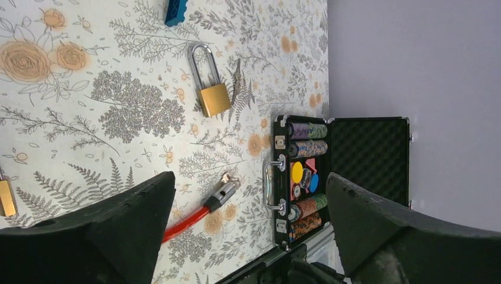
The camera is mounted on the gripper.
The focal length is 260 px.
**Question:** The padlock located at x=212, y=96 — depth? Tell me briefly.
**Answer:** In camera coordinates, the padlock located at x=212, y=96 has a depth of 41.5 centimetres.

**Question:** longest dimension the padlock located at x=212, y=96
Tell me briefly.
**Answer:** Measured end to end, the padlock located at x=212, y=96 is approximately 11.3 centimetres.

